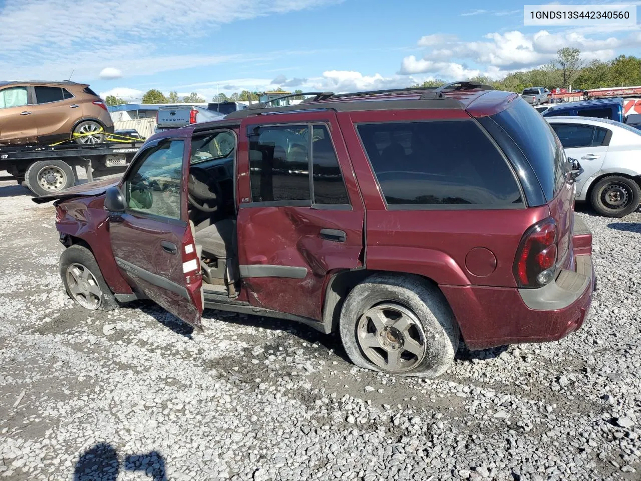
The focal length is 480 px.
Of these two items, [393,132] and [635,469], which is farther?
[393,132]

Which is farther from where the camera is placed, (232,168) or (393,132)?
(232,168)

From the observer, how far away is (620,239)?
630 cm

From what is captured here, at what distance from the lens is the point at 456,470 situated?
255 centimetres

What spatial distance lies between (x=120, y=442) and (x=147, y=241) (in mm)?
1597

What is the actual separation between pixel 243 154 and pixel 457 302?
71.9 inches

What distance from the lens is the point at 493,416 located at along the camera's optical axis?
2947mm

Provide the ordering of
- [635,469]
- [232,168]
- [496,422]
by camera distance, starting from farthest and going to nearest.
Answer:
[232,168] → [496,422] → [635,469]

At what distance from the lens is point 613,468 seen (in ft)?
8.11

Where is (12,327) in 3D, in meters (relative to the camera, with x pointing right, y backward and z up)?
(-2.99, -4.70, -0.84)

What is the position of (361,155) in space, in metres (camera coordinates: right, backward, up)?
(0.26, -3.14, 0.55)

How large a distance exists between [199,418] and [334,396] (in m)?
0.90

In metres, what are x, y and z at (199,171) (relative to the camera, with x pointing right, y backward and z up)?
(-1.07, -4.29, 0.61)

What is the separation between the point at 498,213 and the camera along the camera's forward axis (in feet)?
9.06

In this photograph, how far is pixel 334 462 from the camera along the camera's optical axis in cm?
267

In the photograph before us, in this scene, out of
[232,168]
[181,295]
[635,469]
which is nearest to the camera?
[635,469]

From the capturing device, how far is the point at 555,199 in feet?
9.43

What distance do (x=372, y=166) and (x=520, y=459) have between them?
1.88m

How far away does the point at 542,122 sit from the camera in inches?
141

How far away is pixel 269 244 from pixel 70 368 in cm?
194

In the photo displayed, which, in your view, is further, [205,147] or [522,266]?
[205,147]

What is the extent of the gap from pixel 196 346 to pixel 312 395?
1.28m

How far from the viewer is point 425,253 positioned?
2932mm
